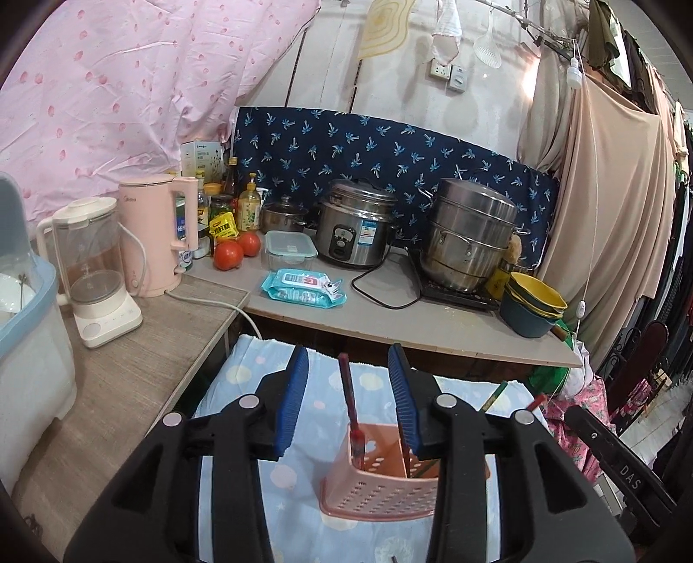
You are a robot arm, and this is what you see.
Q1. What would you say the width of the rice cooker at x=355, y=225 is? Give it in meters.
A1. Approximately 0.231 meters.

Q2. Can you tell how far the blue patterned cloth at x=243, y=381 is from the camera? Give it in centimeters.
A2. Roughly 39.2 centimeters from the viewpoint.

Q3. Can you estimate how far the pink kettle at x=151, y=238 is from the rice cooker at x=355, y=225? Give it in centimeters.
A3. Just about 55.3 centimeters.

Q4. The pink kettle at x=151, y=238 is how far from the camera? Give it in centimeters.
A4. Roughly 41.1 centimeters from the viewpoint.

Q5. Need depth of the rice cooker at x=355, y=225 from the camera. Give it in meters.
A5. The depth is 0.778 meters.

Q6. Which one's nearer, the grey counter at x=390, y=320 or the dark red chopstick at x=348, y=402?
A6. the dark red chopstick

